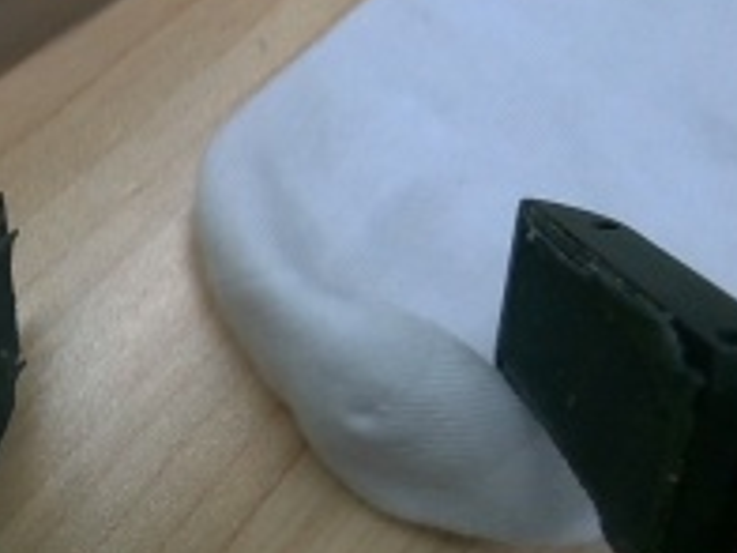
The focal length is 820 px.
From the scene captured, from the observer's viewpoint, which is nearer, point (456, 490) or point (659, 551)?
point (659, 551)

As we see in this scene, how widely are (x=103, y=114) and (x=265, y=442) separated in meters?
0.059

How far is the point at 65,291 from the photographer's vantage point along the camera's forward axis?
0.116 metres

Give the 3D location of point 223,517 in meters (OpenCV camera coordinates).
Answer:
(-0.020, 0.033, 0.111)

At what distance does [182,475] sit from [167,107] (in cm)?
6.0

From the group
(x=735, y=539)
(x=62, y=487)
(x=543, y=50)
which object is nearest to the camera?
(x=735, y=539)

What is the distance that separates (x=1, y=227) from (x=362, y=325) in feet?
0.164

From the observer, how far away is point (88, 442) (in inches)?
4.30

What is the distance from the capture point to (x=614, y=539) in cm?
8.7

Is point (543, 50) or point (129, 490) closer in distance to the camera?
point (129, 490)

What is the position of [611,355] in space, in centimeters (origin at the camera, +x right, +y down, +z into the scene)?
(2.3, 0.8, 8.7)

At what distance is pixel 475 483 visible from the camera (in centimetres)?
11.0

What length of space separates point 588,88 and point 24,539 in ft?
0.398

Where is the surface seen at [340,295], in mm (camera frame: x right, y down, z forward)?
(-5, 3, 121)

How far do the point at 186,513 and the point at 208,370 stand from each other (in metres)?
0.021

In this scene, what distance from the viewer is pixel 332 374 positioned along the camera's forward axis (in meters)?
0.112

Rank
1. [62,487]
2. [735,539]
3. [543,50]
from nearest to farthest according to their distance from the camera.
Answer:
1. [735,539]
2. [62,487]
3. [543,50]

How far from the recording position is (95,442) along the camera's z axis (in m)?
0.109

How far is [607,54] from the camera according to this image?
161 mm

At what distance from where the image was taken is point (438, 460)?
107 millimetres

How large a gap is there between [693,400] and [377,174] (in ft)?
0.230

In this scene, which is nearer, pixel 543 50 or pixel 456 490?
pixel 456 490

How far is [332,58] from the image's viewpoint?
0.473 ft
